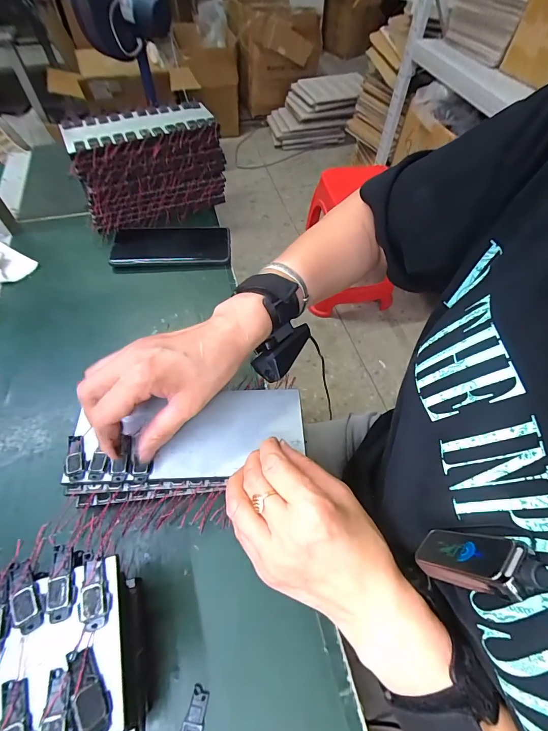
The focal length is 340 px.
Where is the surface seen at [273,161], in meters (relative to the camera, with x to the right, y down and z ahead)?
(-0.001, -1.123, 1.853)

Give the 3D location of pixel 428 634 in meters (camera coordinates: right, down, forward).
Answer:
(0.093, 0.162, 0.203)

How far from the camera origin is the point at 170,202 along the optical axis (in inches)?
19.88

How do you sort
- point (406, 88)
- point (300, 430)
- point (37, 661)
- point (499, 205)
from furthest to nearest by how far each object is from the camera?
1. point (406, 88)
2. point (300, 430)
3. point (499, 205)
4. point (37, 661)

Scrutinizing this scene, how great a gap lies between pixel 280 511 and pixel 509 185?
0.835ft

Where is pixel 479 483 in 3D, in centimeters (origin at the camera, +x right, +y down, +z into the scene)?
(12.3, 7.1, 20.1)

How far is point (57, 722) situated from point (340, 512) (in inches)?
7.08

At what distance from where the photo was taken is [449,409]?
219mm

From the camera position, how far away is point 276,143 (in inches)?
74.30

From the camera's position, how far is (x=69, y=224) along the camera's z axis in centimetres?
50.8

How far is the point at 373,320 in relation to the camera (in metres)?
1.332

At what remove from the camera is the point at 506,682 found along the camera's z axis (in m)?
0.169

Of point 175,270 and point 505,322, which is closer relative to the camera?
point 505,322

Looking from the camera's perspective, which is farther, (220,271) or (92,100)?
(92,100)

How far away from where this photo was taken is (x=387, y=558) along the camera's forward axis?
22.3cm

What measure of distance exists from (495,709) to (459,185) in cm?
33.5

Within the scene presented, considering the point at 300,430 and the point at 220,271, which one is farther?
the point at 220,271

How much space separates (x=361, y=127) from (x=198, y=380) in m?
1.614

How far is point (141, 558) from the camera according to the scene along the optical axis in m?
0.280

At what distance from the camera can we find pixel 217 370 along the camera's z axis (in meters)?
0.266

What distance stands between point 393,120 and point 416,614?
1559mm

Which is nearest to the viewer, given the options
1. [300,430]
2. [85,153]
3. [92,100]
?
[300,430]

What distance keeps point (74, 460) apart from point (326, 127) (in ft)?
7.185
